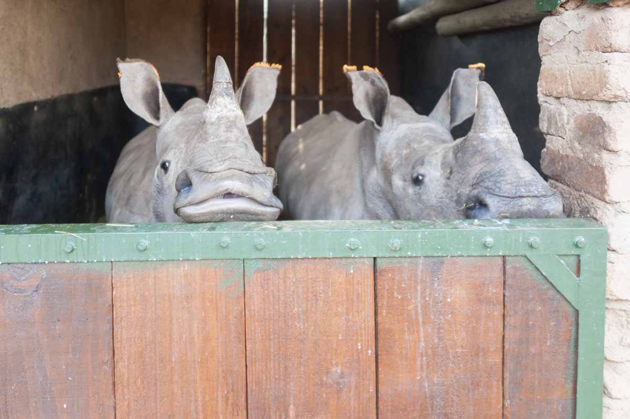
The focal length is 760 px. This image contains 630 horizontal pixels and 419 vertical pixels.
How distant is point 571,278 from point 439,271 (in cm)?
36

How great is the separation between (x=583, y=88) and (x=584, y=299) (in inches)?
29.6

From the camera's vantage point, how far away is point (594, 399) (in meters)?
2.10

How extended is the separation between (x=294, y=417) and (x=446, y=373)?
1.44 ft

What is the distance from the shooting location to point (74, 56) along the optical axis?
5.78m

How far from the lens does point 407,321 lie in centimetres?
212

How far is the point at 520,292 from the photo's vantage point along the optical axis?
6.91 feet

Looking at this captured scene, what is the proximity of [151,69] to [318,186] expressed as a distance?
4.21ft

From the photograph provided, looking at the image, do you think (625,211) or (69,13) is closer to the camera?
(625,211)

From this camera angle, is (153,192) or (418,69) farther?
(418,69)

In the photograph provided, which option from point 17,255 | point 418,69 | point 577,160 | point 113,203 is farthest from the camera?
point 418,69

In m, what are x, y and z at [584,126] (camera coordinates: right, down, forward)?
(0.87, -0.27, 2.46)

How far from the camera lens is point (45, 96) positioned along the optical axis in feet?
16.1

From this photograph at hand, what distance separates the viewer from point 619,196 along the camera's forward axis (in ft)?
7.37

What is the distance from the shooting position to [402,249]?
2.09 metres

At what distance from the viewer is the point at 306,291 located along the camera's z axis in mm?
2107

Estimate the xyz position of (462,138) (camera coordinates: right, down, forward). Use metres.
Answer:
(0.63, -0.30, 3.23)

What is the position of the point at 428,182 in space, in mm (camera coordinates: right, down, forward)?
(511, -122, 3453)

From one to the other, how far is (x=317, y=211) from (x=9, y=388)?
8.19ft

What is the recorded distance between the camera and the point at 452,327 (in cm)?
212

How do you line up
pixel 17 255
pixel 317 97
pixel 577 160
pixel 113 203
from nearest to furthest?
pixel 17 255
pixel 577 160
pixel 113 203
pixel 317 97

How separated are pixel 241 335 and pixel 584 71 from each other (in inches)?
54.0

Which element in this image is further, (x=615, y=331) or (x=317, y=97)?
(x=317, y=97)
